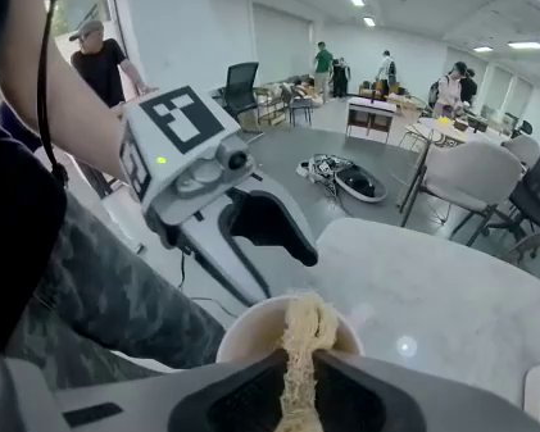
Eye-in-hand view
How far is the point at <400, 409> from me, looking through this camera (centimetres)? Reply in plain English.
The camera sees the point at <400, 409> at a depth of 3 centimetres.
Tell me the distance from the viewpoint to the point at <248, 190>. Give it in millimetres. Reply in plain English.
The camera is separated from the point at <248, 190> by 180 millimetres.
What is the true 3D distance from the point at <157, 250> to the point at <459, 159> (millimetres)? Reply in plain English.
The distance from the point at <157, 250> to the point at <459, 159> is 1886 millimetres.
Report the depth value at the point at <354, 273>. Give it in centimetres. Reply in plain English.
From where the picture was taken, the point at <354, 273> is about 21 centimetres away.
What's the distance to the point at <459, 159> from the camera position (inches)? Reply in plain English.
The z-distance from the camera to the point at <459, 159> is 22 inches.
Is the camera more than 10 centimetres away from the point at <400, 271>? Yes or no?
yes
